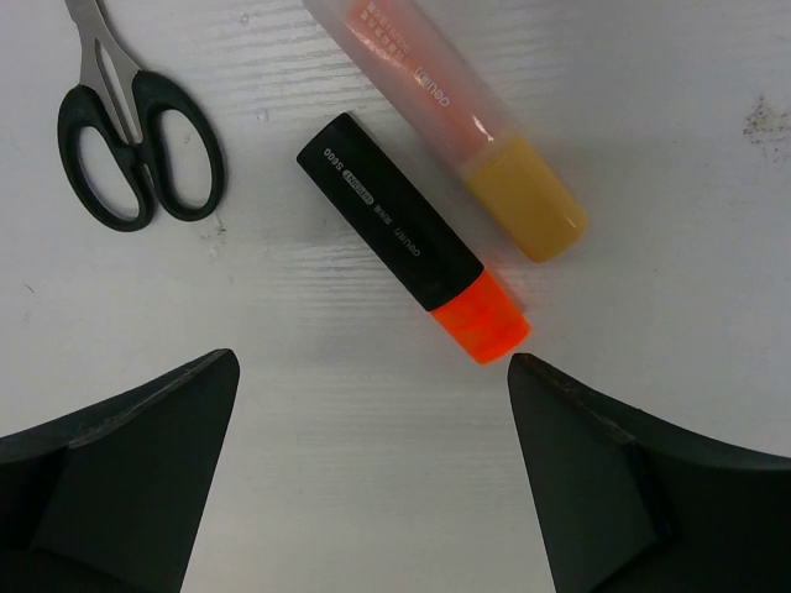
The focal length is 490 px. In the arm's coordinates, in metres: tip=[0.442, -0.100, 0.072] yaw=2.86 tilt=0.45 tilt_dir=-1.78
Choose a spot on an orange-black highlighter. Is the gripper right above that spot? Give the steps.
Orange-black highlighter: at (399, 225)
Where the gripper would land: (381, 294)
Error right in the picture ~ 0.007 m
Error up in the picture ~ 0.032 m
Picture right, in the arm's axes = (cos(yaw), sin(yaw)) = (cos(2.86), sin(2.86)) = (-0.961, 0.278)
Picture up, in the arm's axes = (-sin(yaw), cos(yaw)) = (-0.278, -0.961)
Move = error right * picture right + error up * picture up = 0.007 * (-0.961, 0.278) + 0.032 * (-0.278, -0.961) = (-0.016, -0.029) m
New position = tip + move = (0.442, -0.100) + (-0.016, -0.029) = (0.426, -0.129) m
Length of the move = sqrt((-0.016)**2 + (-0.029)**2) = 0.033 m
Lined up (within 0.02 m)? 0.033 >= 0.02, so no
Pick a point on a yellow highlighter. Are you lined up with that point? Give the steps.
Yellow highlighter: at (397, 46)
Where the gripper would land: (381, 294)
Error right in the picture ~ 0.006 m
Error up in the picture ~ 0.087 m
Picture right, in the arm's axes = (cos(yaw), sin(yaw)) = (cos(2.86), sin(2.86)) = (-0.961, 0.278)
Picture up, in the arm's axes = (-sin(yaw), cos(yaw)) = (-0.278, -0.961)
Move = error right * picture right + error up * picture up = 0.006 * (-0.961, 0.278) + 0.087 * (-0.278, -0.961) = (-0.030, -0.082) m
New position = tip + move = (0.442, -0.100) + (-0.030, -0.082) = (0.412, -0.182) m
Length of the move = sqrt((-0.030)**2 + (-0.082)**2) = 0.087 m
Lined up (within 0.02 m)? 0.087 >= 0.02, so no
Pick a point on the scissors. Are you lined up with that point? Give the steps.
Scissors: at (92, 105)
Where the gripper would land: (381, 294)
Error right in the picture ~ -0.099 m
Error up in the picture ~ 0.070 m
Picture right, in the arm's axes = (cos(yaw), sin(yaw)) = (cos(2.86), sin(2.86)) = (-0.961, 0.278)
Picture up, in the arm's axes = (-sin(yaw), cos(yaw)) = (-0.278, -0.961)
Move = error right * picture right + error up * picture up = -0.099 * (-0.961, 0.278) + 0.070 * (-0.278, -0.961) = (0.076, -0.095) m
New position = tip + move = (0.442, -0.100) + (0.076, -0.095) = (0.518, -0.195) m
Length of the move = sqrt(0.076**2 + (-0.095)**2) = 0.122 m
Lined up (within 0.02 m)? 0.122 >= 0.02, so no
